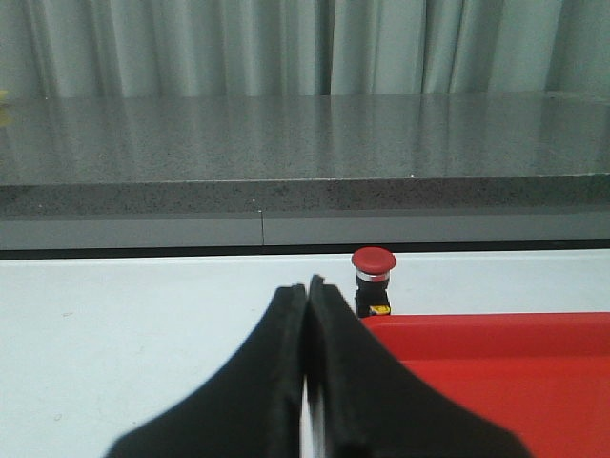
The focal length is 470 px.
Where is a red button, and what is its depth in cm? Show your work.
Position in the image: (372, 260)
Opposite edges: (352, 260), (395, 260)
Apparent size = 395 - 352 = 43 px
True size: about 3.6 cm
Depth = focal length * true size / apparent size = 470 * 3.6 / 43 = 39.3 cm
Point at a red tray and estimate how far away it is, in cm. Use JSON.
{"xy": [530, 371], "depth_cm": 37.8}
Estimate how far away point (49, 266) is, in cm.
55.6
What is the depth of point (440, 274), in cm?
52.4
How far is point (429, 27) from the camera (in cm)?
109.3
